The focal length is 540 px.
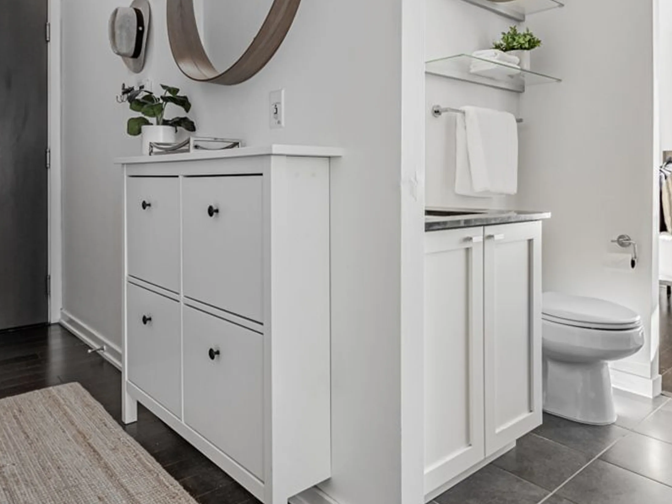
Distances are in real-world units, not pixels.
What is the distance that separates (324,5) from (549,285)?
1.90 metres

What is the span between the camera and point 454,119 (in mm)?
2315

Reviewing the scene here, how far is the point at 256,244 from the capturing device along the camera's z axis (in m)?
1.36

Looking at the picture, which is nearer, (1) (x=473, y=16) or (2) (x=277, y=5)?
(2) (x=277, y=5)

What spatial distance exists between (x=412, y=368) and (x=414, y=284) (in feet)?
0.64

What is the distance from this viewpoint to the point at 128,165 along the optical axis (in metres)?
2.03

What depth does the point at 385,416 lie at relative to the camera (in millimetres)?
1342

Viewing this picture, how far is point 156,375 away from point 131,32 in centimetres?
155

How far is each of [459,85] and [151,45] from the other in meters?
1.41

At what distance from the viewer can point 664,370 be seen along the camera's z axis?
2.69 metres

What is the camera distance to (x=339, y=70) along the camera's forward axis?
1.39 metres

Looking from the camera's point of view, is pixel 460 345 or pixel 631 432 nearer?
pixel 460 345

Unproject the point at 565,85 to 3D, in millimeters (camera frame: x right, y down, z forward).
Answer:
(1109, -809, 2540)

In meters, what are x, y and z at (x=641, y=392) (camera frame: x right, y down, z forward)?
(1.31, 0.59, 2.41)

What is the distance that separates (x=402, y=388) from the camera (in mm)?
1299

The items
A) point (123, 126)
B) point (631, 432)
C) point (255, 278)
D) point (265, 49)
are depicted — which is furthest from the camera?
point (123, 126)

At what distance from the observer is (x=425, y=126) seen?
6.72 ft

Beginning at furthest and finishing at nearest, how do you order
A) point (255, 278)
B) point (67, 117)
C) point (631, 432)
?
point (67, 117) > point (631, 432) > point (255, 278)

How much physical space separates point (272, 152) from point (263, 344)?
463mm

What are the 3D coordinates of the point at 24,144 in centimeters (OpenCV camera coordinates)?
(-193, -68, 334)

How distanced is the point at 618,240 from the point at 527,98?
2.68ft

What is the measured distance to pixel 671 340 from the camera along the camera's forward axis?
3104 millimetres

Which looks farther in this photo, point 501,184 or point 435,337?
point 501,184
